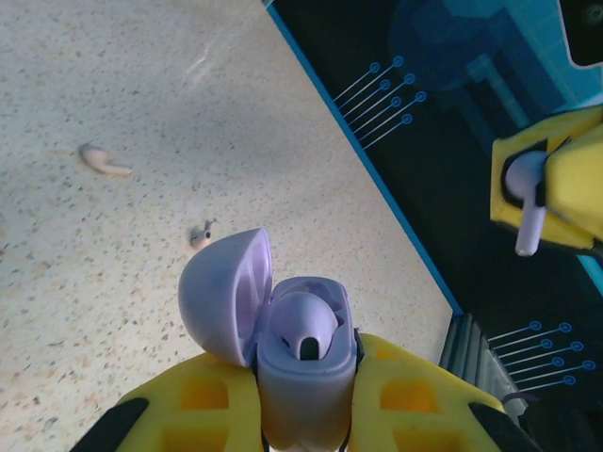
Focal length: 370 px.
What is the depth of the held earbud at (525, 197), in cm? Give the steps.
True size ≈ 3.4 cm
Edge pixels: (524, 256), (526, 153)
Apparent size = √((526 − 524)² + (256 − 153)²) = 103 px
Distance = focal length × true size ÷ apparent size = 370 × 3.4 ÷ 103 = 12.2 cm
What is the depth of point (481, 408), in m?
0.060
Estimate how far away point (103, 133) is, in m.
0.266
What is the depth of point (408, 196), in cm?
68.7
